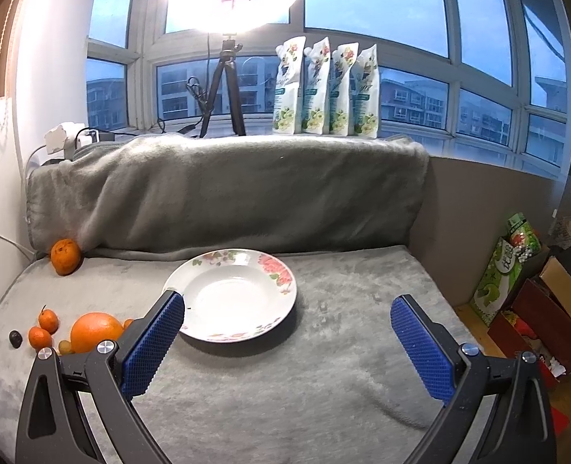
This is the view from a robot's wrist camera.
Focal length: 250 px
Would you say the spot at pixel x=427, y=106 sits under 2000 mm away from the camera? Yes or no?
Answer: yes
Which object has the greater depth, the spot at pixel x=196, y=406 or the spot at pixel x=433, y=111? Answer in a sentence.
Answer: The spot at pixel x=433, y=111 is deeper.
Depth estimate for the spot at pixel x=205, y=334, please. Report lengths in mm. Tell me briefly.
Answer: Looks like 253 mm.
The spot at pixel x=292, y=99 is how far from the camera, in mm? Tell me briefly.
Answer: Somewhere near 479 mm.
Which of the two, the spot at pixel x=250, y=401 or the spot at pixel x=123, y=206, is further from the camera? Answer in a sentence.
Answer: The spot at pixel x=123, y=206 is further away.
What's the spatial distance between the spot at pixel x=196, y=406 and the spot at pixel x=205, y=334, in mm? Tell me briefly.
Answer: Estimated: 85 mm.
